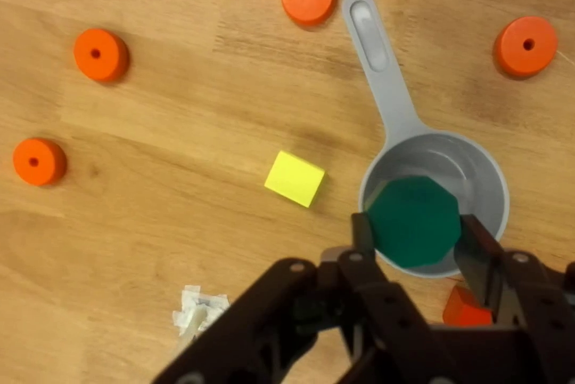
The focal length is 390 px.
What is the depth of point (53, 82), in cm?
29.7
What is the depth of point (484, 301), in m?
0.14
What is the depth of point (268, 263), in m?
0.30
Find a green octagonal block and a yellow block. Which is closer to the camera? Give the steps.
Green octagonal block: pixel (412, 208), depth: about 15.8 cm
Yellow block: pixel (294, 178), depth: about 26.1 cm
Depths: 15.8 < 26.1
Closer: green octagonal block
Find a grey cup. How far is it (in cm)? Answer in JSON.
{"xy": [500, 175], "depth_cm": 21.5}
